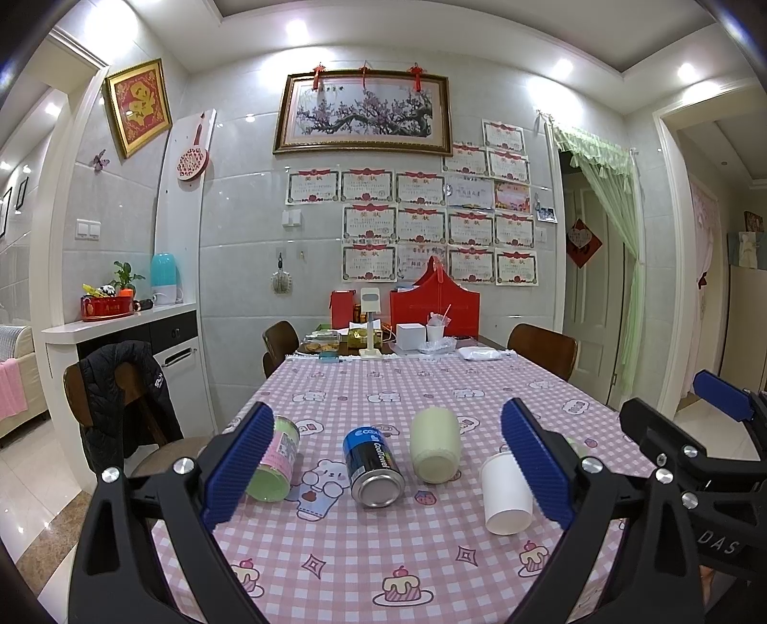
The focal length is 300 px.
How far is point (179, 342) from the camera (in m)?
1.241
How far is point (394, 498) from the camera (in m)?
0.314
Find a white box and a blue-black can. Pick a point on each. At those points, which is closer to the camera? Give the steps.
White box: pixel (411, 339), depth: about 112.6 cm
Blue-black can: pixel (373, 466), depth: about 31.8 cm
Depths: 31.8 < 112.6
Closer: blue-black can
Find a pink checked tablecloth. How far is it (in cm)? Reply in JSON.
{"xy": [384, 567], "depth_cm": 22.3}
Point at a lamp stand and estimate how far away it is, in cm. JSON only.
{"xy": [370, 331], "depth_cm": 101.9}
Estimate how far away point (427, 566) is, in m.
0.223
